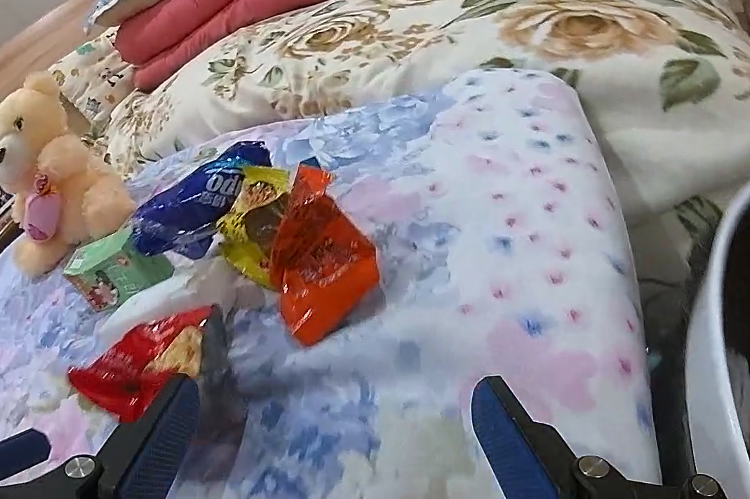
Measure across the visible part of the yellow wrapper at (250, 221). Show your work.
Actual size: about 6.7 cm
Edge pixels: (242, 272), (259, 166)
Size in pixels = sqrt((259 - 242)^2 + (272 - 166)^2) = 107 px
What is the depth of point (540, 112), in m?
0.268
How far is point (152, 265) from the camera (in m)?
0.297
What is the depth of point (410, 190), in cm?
26.2
